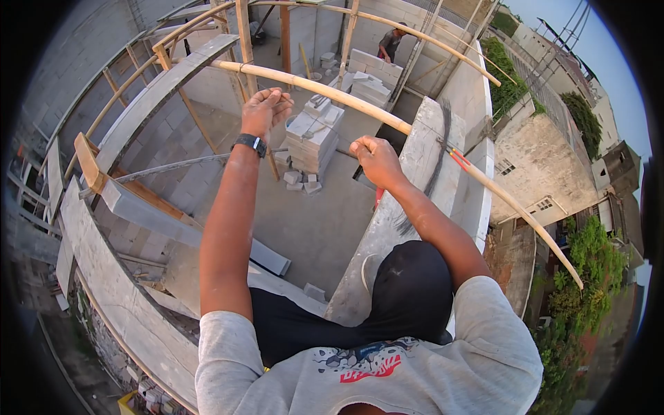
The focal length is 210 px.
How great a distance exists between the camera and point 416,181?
2.816ft

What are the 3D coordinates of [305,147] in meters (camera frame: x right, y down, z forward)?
(-0.258, -0.640, 2.072)

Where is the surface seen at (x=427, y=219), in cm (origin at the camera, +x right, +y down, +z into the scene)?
(17.0, 1.7, 35.4)

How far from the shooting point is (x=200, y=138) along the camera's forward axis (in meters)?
1.884

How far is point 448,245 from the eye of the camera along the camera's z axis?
13.02 inches

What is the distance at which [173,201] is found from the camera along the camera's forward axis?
197.4 cm

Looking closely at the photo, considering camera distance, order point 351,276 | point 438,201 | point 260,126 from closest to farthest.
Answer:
1. point 260,126
2. point 351,276
3. point 438,201

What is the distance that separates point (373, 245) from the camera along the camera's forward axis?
2.468 ft

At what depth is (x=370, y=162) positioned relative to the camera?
392mm

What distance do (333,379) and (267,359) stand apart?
0.122 metres

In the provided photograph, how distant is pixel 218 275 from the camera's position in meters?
0.284

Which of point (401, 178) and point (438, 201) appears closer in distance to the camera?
point (401, 178)

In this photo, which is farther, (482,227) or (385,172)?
(482,227)

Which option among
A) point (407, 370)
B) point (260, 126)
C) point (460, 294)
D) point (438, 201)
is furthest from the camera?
point (438, 201)

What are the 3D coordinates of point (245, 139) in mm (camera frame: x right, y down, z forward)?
(-152, -126, 341)

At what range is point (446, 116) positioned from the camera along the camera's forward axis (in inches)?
38.89

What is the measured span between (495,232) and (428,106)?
7.417m

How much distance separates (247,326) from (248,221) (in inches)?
6.82

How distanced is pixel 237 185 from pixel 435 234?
354mm

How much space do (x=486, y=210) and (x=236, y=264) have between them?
3.897 ft

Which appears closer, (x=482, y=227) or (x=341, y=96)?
(x=482, y=227)

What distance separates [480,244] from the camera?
90.2 cm

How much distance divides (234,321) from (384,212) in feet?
2.190
